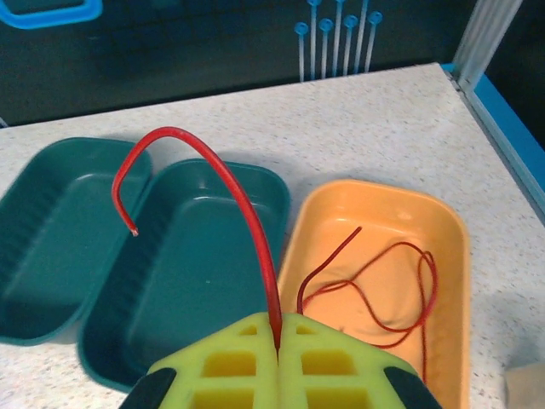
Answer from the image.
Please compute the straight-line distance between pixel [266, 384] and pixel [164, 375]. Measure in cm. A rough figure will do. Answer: About 2 cm, straight-line.
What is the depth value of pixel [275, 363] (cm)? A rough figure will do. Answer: Close to 6 cm.
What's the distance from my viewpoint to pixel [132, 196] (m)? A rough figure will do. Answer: Maybe 0.45 m.
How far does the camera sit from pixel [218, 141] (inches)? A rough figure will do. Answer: About 19 in from the camera.
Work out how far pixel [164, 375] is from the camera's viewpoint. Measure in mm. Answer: About 61 mm from the camera.
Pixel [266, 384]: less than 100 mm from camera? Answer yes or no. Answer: Yes.
